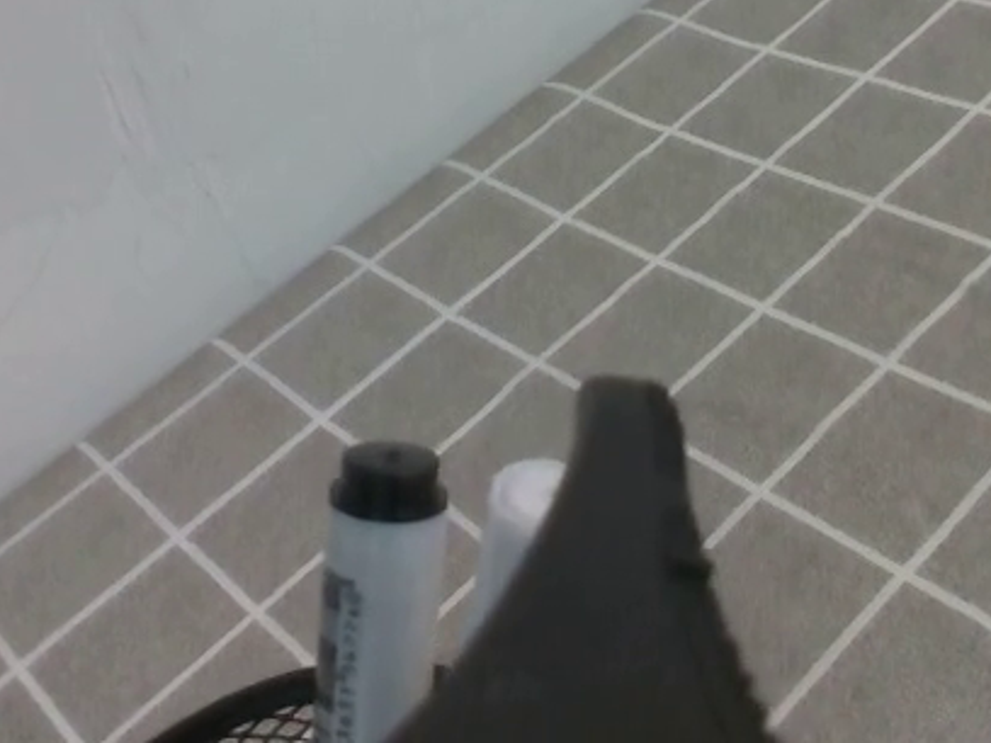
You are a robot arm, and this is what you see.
Determine the physical width of the black cap.
Options: 0.013 metres | 0.046 metres | 0.024 metres
0.013 metres
